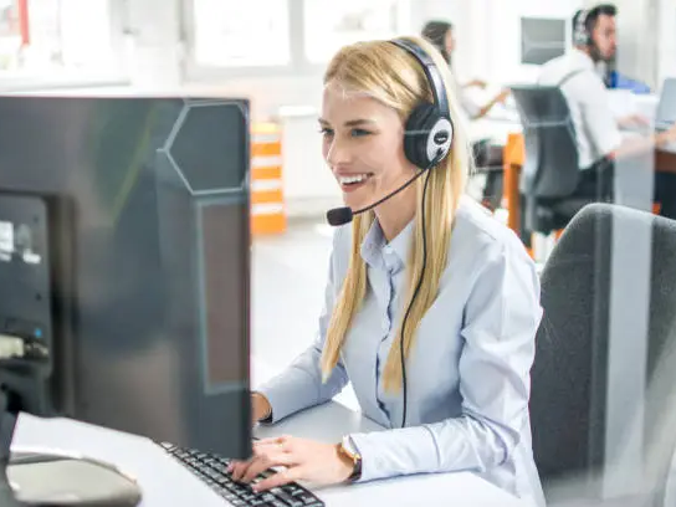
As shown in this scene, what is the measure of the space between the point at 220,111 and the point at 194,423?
0.84 ft

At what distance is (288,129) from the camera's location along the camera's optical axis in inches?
157

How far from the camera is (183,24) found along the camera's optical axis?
3524 millimetres

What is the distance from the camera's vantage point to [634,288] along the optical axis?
4.57 feet

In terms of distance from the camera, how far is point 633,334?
1.39 meters

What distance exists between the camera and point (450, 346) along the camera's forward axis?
125 cm

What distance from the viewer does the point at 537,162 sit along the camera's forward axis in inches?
144

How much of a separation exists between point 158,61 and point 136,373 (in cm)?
267

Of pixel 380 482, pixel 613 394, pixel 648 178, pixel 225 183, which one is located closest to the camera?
pixel 225 183

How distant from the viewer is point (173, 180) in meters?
0.78

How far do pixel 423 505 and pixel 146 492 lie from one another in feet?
0.92

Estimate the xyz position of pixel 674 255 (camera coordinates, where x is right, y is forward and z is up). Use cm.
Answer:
(43, 129, 0)

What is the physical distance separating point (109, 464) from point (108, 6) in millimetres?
2548

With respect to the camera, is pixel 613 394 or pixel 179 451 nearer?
pixel 179 451

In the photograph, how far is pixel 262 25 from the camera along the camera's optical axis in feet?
12.0

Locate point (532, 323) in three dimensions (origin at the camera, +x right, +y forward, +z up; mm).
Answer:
(239, 1240, -86)

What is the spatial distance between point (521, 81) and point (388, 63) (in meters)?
2.43

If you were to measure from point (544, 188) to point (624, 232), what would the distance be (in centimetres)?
235

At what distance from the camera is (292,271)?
412cm

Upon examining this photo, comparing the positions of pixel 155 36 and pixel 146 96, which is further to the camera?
pixel 155 36

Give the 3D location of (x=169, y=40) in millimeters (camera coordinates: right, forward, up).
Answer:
(-581, 3457, 735)

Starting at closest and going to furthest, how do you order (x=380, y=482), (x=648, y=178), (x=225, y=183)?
1. (x=225, y=183)
2. (x=380, y=482)
3. (x=648, y=178)
